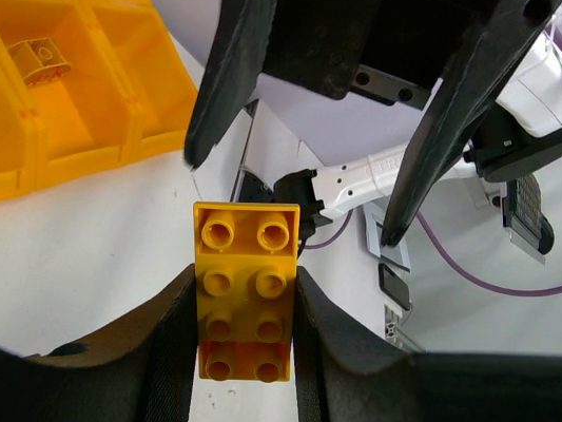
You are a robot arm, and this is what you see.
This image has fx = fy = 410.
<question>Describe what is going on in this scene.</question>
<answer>A black gripper is holding a yellow-orange toy brick with round studs above a white table. An orange container with compartments is at the upper left, with another brick inside it. A white and black robot arm and some other equipment can be seen in the background.</answer>
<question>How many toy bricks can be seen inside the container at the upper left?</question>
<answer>One brick can be seen inside it.</answer>
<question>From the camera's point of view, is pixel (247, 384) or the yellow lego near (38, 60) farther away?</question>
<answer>pixel (247, 384)</answer>
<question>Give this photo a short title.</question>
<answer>Gripper Holding a Studded Brick</answer>
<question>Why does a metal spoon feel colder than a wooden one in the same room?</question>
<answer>Metal conducts heat away from your hand faster than wood does.</answer>
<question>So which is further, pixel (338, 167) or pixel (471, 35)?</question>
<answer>pixel (338, 167)</answer>
